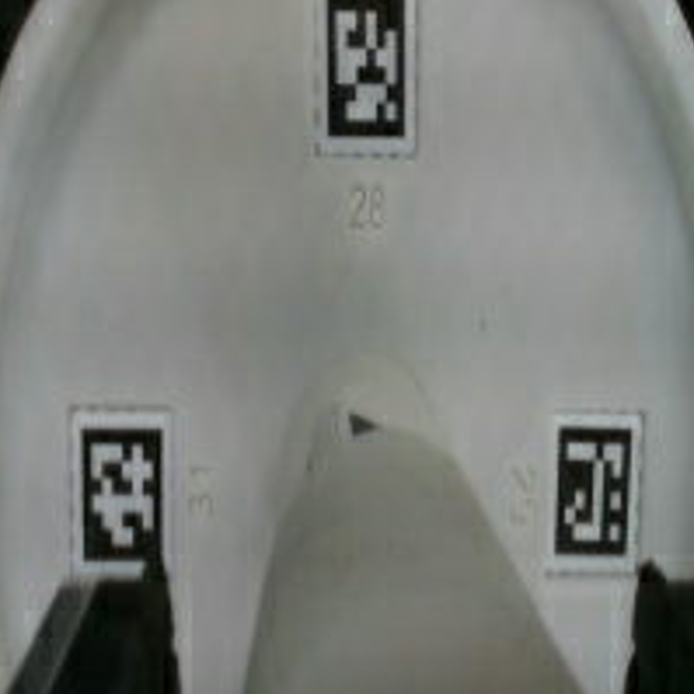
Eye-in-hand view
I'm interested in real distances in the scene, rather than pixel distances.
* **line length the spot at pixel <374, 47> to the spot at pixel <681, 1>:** 8.2 cm
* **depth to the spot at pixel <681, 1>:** 14.2 cm
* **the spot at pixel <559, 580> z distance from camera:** 15.0 cm
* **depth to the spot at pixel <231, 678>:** 14.9 cm
